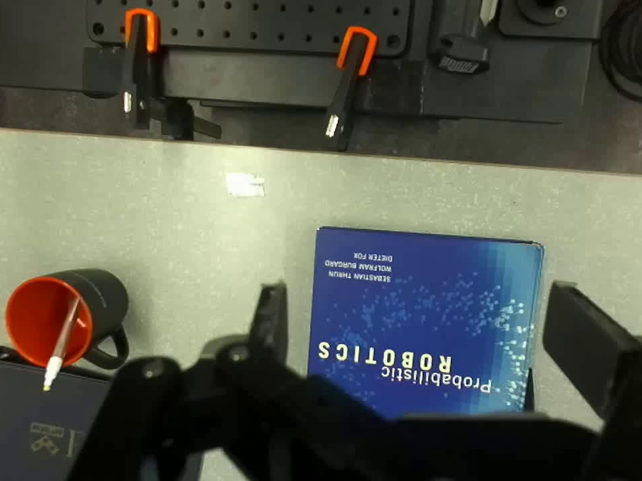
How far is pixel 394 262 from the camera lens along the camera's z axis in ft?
1.515

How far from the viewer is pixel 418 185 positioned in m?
0.484

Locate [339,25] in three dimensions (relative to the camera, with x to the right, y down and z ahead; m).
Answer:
(0.016, -0.192, 0.440)

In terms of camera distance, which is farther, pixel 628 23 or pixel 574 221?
pixel 628 23

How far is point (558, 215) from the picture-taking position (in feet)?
1.542

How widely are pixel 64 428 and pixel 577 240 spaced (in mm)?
577

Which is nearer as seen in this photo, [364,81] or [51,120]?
[364,81]

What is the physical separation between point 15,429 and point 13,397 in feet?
0.134

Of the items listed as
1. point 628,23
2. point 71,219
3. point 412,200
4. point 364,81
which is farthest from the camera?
point 628,23

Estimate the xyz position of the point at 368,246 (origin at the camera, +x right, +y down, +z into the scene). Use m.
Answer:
(0.045, 0.006, 0.463)

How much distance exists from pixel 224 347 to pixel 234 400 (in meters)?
0.013

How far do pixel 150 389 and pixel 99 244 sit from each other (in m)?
0.481

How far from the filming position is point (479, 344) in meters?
0.461

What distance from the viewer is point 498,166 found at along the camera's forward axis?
0.474m

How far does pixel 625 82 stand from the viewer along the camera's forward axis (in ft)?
3.704

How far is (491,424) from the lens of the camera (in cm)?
9.5

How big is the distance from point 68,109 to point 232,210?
41.36 inches

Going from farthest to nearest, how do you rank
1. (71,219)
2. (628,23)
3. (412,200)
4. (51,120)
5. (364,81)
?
1. (51,120)
2. (628,23)
3. (71,219)
4. (412,200)
5. (364,81)

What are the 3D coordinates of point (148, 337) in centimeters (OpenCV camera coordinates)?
(-19.2, 10.8, 54.3)

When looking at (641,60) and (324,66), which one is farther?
(641,60)

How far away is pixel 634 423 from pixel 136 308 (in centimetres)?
52.4

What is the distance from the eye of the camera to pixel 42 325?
1.649ft

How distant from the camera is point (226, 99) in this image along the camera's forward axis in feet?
1.571
